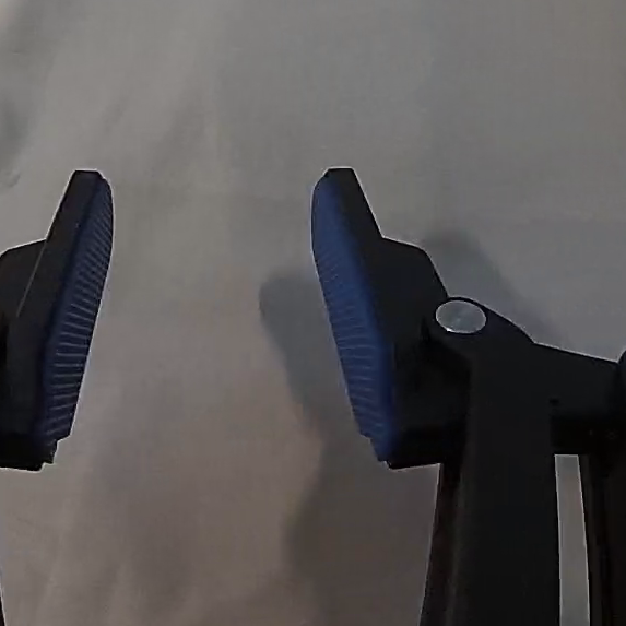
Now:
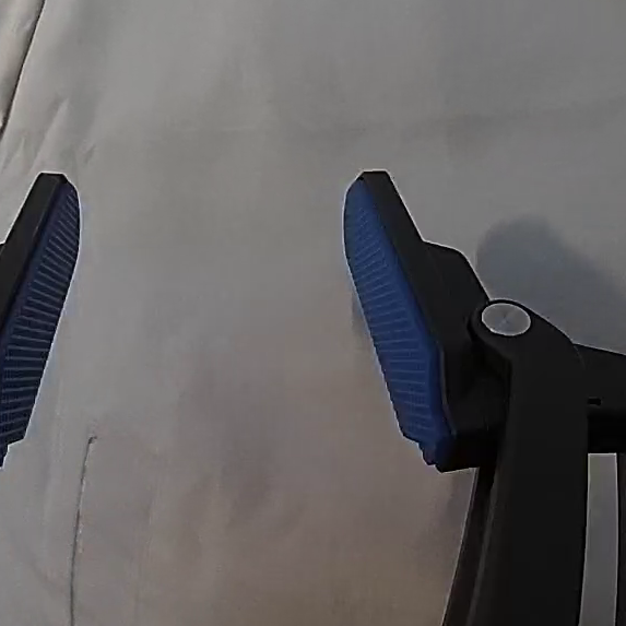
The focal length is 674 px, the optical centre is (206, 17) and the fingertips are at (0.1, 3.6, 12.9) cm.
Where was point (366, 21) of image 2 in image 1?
[355, 88]
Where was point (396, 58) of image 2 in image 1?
[384, 135]
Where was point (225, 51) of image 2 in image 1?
[184, 91]
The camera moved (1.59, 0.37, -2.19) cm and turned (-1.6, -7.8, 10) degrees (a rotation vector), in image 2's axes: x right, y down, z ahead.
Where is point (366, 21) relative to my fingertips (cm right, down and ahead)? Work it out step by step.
Same point in image 1: (355, 88)
Lens distortion: small
Without the rotation = (355, 88) rotated by (1.6, 7.8, -10) degrees = (463, 35)
Shift in x = 463 - 366 = 97 px
Pixels from centre = 463 - 206 = 257 px
Depth = (focal length · move right - pixels from centre · move ahead) / shift = (674 · 1.59 - 257 · (-2.19)) / 97 = (1071.66 - (-562.83)) / 97 = 1634.49 / 97 = 16.9 cm
Right of the camera = (x - centre x) · depth / focal length = (366 - 206) · 16.9 / 674 = 4.0 cm
Down from the camera = (y - centre y) · depth / focal length = (21 - 17) · 16.9 / 674 = 0.1 cm
From the fingertips = (right, down, depth) - fingertips = (4.0, 0.1, 16.9) - (0.1, 3.6, 12.9) = (3.9, -3.5, 4.0) cm
If I closed now, would that point be between the fingertips? no
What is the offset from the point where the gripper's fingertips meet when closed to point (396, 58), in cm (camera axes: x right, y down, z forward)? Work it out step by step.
Same point in image 1: (384, 135)
Lens distortion: small
Without the rotation = (384, 135) rotated by (1.6, 7.8, -10) degrees = (502, 79)
Shift in x = 502 - 396 = 106 px
Pixels from centre = 502 - 206 = 296 px
Depth = (focal length · move right - pixels from centre · move ahead) / shift = (674 · 1.59 - 296 · (-2.19)) / 106 = (1071.66 - (-648.24)) / 106 = 1719.9 / 106 = 16.2 cm
Right of the camera = (x - centre x) · depth / focal length = (396 - 206) · 16.2 / 674 = 4.6 cm
Down from the camera = (y - centre y) · depth / focal length = (58 - 17) · 16.2 / 674 = 1.0 cm
From the fingertips = (right, down, depth) - fingertips = (4.6, 1.0, 16.2) - (0.1, 3.6, 12.9) = (4.5, -2.6, 3.3) cm
If I closed now, would that point be between the fingertips? no
